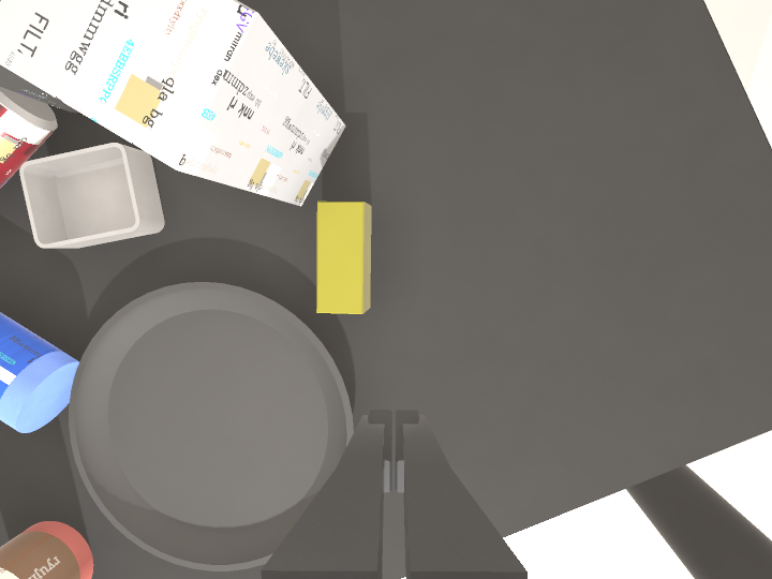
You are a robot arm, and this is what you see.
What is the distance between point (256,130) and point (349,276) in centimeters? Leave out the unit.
11.8
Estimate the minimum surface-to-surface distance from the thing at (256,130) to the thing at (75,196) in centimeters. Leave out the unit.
3.4
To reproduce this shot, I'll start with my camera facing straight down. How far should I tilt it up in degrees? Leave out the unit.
8
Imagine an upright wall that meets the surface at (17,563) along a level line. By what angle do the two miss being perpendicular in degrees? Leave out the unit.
90
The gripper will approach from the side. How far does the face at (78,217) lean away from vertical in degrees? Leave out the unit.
90
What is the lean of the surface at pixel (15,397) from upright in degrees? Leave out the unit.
80
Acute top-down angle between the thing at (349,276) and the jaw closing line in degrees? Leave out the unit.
89
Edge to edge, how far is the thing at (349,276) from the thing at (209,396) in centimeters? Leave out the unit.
1.6
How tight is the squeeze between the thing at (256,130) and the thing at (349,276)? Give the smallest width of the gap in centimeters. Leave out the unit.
1.7
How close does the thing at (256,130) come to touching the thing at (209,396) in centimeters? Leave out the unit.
6.5
